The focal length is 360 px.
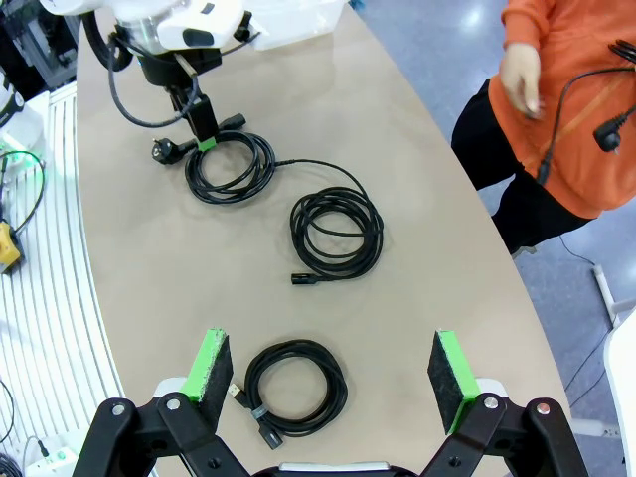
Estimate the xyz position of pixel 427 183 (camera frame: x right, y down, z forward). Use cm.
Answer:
(16.8, -10.0, 54.2)

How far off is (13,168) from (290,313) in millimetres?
766

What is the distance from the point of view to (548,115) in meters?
0.511

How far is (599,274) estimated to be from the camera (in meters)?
1.476

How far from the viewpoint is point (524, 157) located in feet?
2.041

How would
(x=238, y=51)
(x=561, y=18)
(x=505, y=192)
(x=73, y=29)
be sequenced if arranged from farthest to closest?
1. (x=73, y=29)
2. (x=505, y=192)
3. (x=238, y=51)
4. (x=561, y=18)

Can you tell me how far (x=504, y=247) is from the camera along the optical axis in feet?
1.706

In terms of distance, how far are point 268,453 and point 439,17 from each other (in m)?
2.623

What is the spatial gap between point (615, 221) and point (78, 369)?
251.4cm

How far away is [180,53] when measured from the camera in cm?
32.9

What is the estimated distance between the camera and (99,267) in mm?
452

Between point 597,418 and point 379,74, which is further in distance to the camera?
point 597,418

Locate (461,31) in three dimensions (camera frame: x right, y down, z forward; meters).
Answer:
(0.961, -1.471, 2.020)

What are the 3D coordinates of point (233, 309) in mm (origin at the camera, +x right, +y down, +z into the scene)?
(-114, 81, 456)

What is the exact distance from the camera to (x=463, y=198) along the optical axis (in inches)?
21.28

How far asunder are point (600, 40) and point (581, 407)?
1676mm

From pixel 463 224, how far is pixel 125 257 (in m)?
0.503

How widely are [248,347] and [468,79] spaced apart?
6.704 feet

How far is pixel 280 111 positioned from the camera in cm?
55.7

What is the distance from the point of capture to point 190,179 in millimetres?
490

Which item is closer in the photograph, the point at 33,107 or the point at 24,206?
the point at 24,206

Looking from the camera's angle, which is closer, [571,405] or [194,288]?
[194,288]

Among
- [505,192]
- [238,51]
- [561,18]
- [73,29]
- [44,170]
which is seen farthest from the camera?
[73,29]
